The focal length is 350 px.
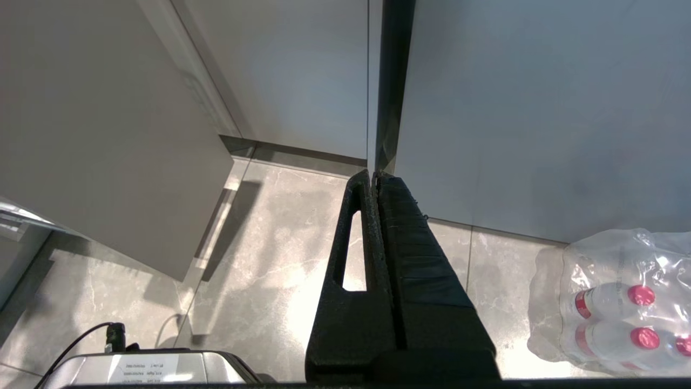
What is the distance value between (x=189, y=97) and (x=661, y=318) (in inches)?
34.40

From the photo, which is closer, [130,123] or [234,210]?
[130,123]

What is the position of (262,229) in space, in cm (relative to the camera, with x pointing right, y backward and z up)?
(-20.3, -82.9, -9.1)

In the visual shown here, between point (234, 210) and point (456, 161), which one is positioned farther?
point (234, 210)

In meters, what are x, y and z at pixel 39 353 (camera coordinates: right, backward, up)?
(-0.663, -0.739, -0.350)

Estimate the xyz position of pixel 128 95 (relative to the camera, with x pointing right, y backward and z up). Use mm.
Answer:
(-323, -509, 141)

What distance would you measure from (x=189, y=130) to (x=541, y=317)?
2.624 ft

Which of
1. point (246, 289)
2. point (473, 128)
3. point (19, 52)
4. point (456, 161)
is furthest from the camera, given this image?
point (246, 289)

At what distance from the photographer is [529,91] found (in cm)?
42.0

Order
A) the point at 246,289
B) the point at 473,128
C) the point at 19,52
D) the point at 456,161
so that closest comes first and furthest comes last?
the point at 19,52 → the point at 473,128 → the point at 456,161 → the point at 246,289

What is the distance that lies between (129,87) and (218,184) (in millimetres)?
313

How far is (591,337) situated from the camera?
0.575 metres

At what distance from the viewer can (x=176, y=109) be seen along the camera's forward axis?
0.613m

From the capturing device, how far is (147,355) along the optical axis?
0.510 meters

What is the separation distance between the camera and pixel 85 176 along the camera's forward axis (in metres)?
0.463

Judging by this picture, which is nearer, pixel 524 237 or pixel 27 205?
pixel 27 205

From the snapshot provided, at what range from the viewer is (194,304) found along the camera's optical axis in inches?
30.14

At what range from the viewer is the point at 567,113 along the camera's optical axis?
1.422 feet

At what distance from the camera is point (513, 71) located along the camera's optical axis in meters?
0.401

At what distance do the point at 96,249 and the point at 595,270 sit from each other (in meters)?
1.104

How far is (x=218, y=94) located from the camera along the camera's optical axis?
2.321 feet

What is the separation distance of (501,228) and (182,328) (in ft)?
2.385

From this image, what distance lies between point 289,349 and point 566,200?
1.971 feet
